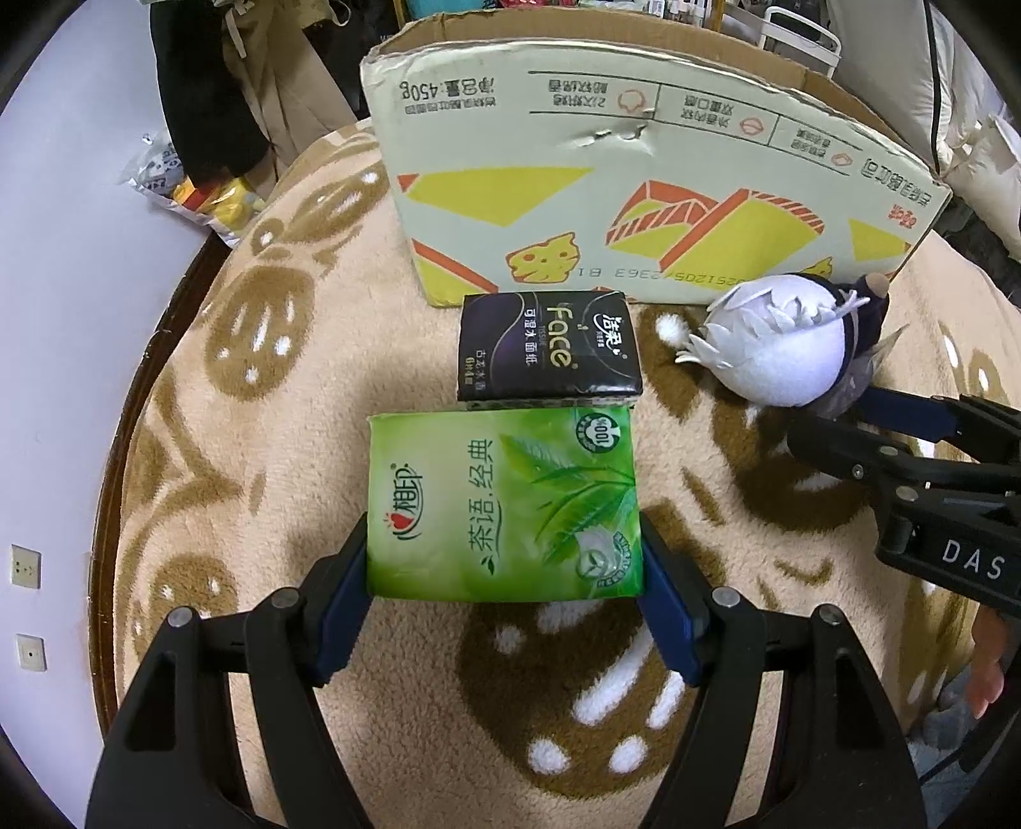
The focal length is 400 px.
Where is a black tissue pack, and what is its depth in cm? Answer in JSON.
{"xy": [549, 354], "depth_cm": 13.2}
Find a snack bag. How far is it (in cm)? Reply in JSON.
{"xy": [198, 198], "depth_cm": 56.6}
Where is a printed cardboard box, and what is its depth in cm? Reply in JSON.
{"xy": [639, 192], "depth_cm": 10.9}
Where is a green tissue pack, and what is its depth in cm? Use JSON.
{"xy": [505, 504], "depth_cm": 9.6}
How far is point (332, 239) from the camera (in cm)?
21.5
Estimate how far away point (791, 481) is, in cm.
13.7
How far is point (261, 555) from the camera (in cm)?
14.5
